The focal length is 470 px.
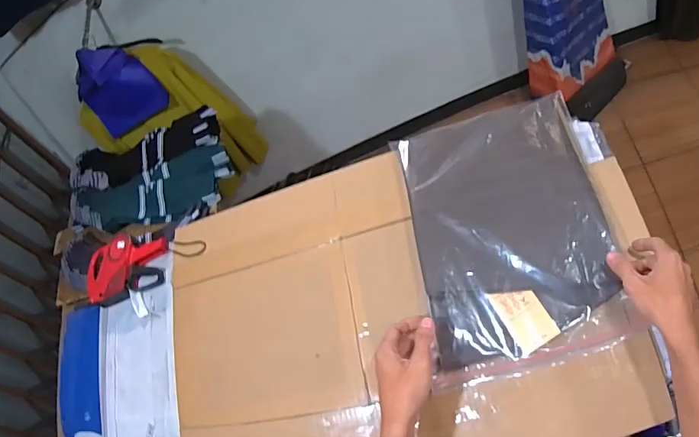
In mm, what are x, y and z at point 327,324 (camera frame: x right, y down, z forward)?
(-37, 154, 681)

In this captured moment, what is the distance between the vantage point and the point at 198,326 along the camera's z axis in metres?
0.790

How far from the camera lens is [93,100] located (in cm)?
135.6

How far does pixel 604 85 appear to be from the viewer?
5.317 feet

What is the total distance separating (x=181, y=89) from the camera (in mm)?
1516

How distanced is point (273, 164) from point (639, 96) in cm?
156.6

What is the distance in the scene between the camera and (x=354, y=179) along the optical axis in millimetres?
757

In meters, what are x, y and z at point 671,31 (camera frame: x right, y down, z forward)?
(1.281, -0.778, 1.473)

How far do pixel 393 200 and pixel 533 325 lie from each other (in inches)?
11.15

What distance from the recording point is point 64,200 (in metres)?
1.902

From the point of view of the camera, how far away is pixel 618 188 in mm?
570

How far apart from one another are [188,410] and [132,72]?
1.055 metres

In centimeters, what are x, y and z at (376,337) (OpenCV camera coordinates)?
(3.3, 16.3, 63.2)

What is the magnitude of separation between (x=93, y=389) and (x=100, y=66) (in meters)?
0.916

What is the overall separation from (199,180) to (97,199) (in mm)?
329

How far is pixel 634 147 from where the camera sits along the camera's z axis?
152.3 cm

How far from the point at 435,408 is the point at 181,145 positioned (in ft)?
2.968

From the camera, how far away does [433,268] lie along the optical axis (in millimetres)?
613
